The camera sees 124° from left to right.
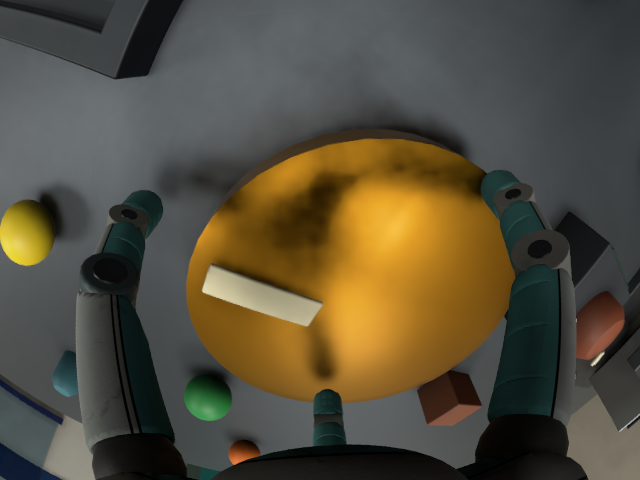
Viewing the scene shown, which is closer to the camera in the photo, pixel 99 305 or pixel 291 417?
pixel 99 305

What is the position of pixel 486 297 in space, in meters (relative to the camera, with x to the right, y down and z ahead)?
(0.118, 0.041, 0.183)

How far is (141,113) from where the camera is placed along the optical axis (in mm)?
139

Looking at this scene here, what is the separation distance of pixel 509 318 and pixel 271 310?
0.420ft

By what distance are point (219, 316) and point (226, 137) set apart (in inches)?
4.27

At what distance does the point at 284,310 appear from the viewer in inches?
6.60

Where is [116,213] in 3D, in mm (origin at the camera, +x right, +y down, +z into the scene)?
(-89, -12, 107)

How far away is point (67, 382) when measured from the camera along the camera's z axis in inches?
8.79

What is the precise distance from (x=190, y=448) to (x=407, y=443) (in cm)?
39.9

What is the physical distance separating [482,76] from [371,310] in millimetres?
160

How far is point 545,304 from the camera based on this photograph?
2.44 inches

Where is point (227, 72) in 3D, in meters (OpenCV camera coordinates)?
(-0.049, -0.089, 0.134)

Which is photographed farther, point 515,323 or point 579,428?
point 579,428

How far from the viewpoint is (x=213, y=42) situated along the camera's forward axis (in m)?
0.124

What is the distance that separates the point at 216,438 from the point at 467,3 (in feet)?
1.887

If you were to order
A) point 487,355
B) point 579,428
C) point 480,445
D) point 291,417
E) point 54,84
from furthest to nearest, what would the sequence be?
point 579,428
point 291,417
point 487,355
point 54,84
point 480,445

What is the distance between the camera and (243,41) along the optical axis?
0.412ft

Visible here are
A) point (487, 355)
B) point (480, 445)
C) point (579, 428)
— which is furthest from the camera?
point (579, 428)

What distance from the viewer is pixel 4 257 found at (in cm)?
17.9

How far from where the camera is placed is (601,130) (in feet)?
0.504

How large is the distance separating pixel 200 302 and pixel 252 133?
10.6cm

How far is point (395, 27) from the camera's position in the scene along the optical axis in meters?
0.125

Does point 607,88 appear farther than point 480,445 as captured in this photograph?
Yes
